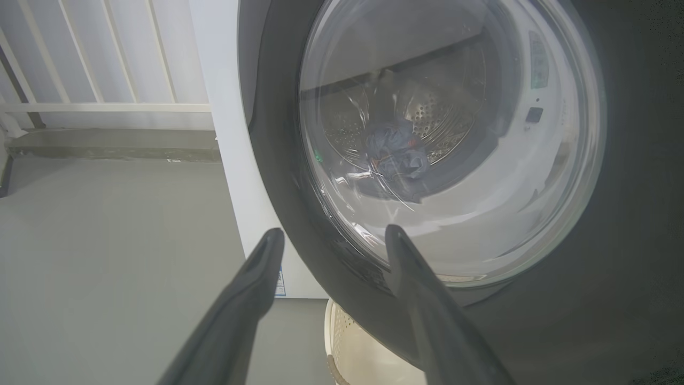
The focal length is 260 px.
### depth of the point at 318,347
roughly 0.510 m

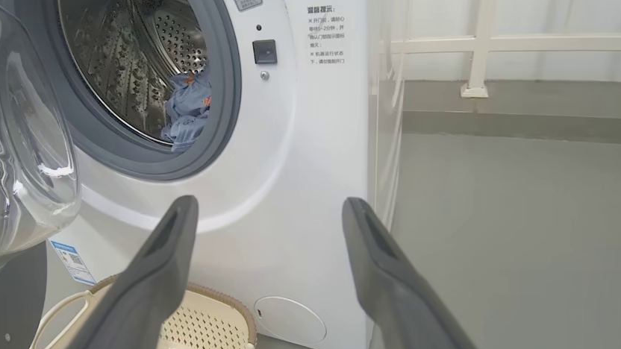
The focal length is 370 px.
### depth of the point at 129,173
roughly 0.464 m

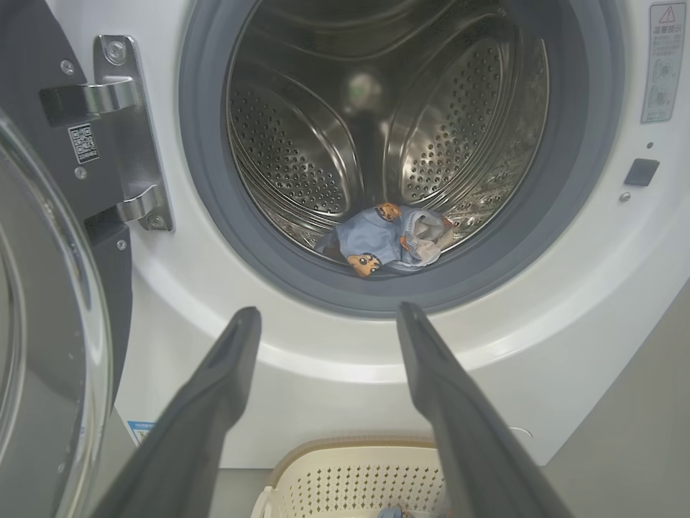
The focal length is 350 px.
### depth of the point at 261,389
roughly 0.373 m

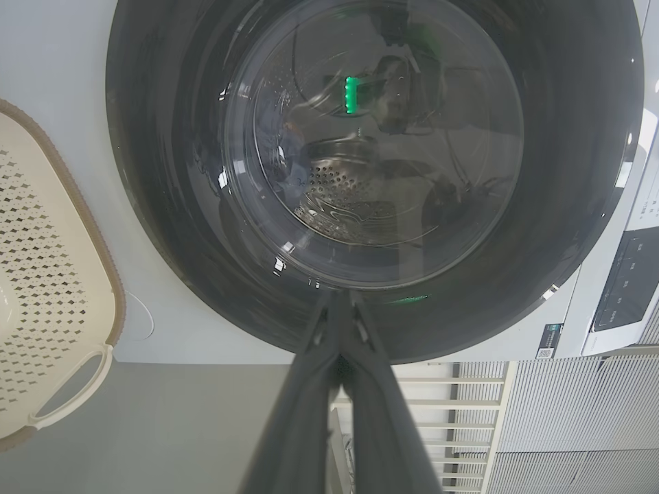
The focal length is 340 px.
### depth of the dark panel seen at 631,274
roughly 0.359 m

